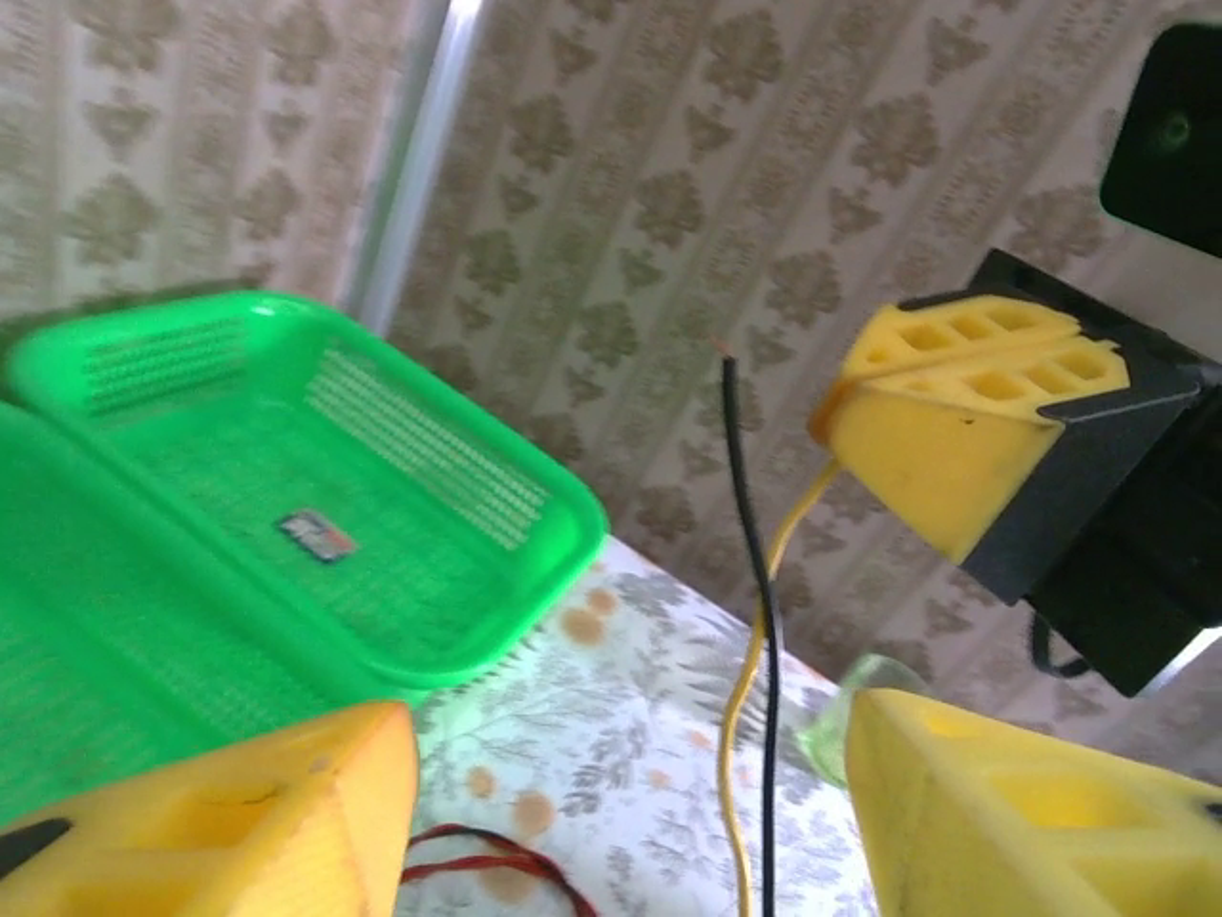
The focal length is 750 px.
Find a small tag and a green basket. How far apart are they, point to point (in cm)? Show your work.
Small tag: pixel (308, 526), depth ≈ 57.6 cm
Green basket: pixel (413, 530), depth ≈ 62.5 cm
Offset across the image ≈ 6.9 cm
Depth offset = 62.5 - 57.6 = 4.9 cm
Straight-line distance = √(offset across the image² + depth offset²) = √(6.9² + 4.9²) = 8.5 cm
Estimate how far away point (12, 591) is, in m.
0.43
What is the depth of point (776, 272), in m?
0.65
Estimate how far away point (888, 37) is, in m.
0.56
